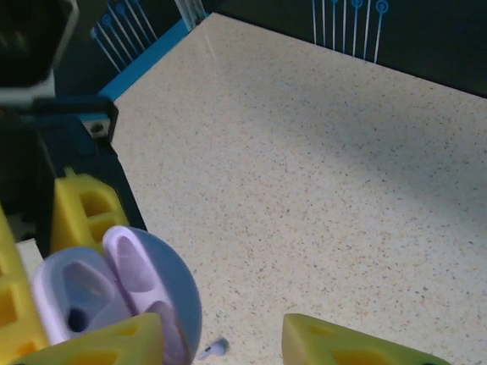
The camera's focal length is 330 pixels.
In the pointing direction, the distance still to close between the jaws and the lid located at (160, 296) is 6 mm.
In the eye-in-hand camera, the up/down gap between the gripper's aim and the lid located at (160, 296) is 6 mm up.
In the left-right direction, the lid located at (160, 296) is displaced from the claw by 18 mm to the left.
